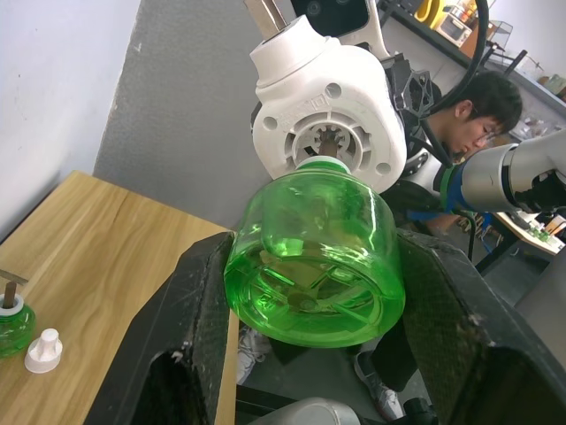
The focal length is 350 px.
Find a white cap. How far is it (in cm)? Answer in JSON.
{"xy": [44, 351], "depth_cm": 29.7}
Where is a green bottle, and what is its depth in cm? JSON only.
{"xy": [313, 279], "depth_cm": 8.4}
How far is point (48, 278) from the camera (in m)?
0.37
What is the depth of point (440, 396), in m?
0.07
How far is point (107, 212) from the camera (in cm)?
49.0
